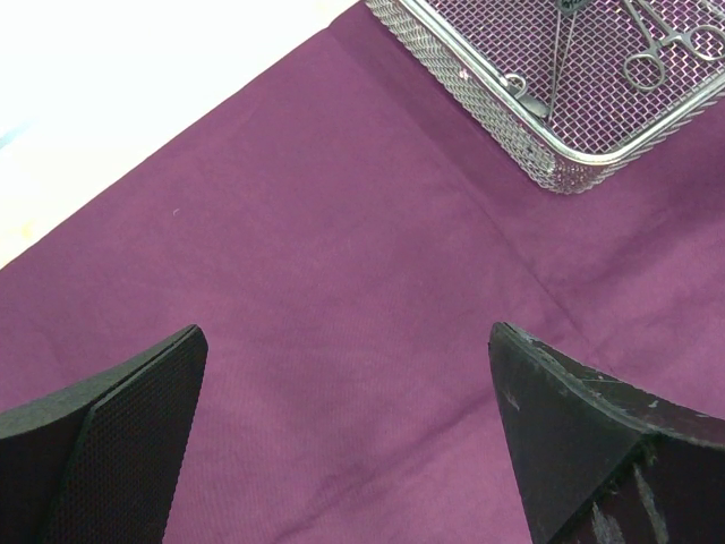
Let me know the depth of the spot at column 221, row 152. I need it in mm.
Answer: 383 mm
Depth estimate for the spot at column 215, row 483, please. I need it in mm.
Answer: 319 mm
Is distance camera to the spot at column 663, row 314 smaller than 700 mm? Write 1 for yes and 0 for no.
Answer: 1
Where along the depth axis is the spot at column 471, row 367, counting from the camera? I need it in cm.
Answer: 31.0 cm
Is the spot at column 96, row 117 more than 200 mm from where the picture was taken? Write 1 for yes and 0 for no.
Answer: 1
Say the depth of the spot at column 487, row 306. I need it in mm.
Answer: 318 mm
